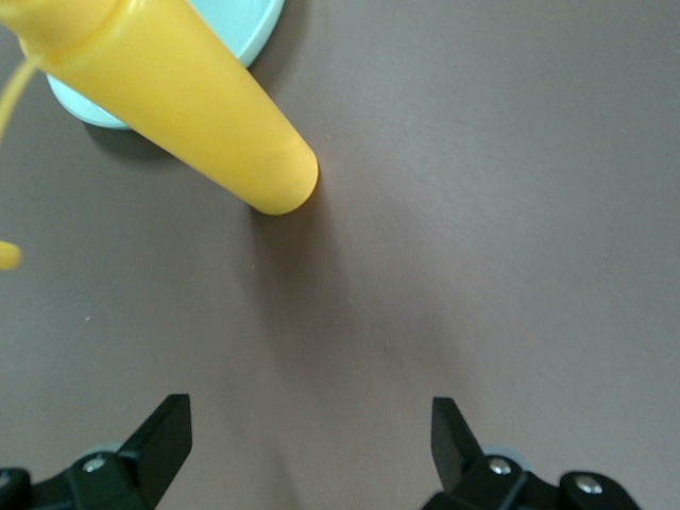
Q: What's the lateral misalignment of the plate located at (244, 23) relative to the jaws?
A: left: 5 cm
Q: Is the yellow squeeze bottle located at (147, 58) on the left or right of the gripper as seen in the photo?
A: left
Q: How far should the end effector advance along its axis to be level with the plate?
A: 13 cm
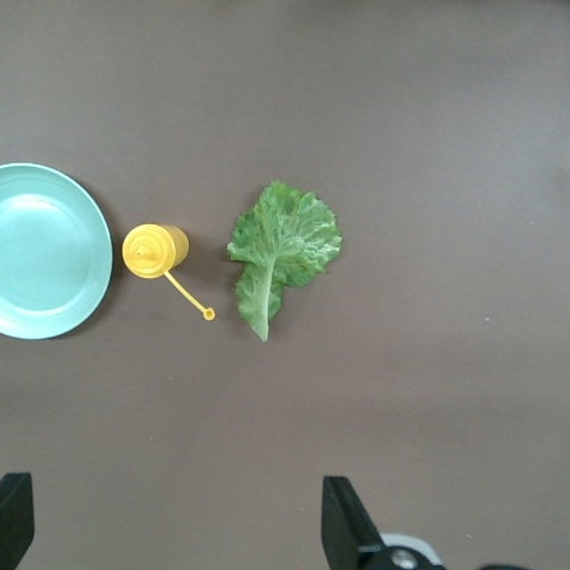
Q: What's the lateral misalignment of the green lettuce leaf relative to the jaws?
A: right: 9 cm
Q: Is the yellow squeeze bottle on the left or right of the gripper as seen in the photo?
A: left
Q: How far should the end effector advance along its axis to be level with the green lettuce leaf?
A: 40 cm
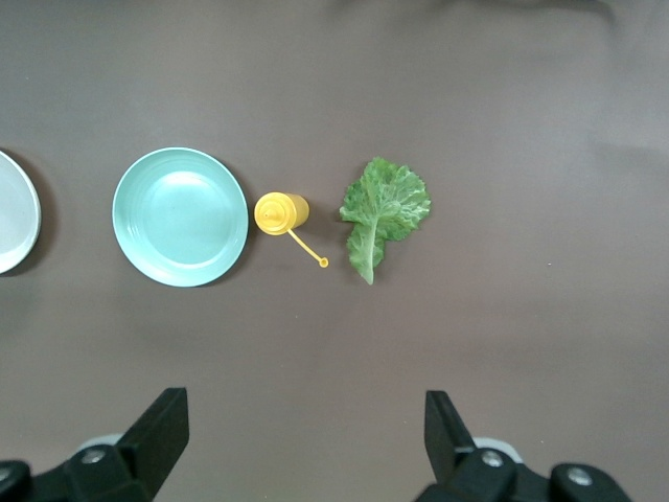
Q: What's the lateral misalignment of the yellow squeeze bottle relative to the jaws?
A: left: 5 cm
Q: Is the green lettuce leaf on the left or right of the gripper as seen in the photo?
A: right
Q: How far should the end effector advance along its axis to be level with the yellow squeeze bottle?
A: 29 cm
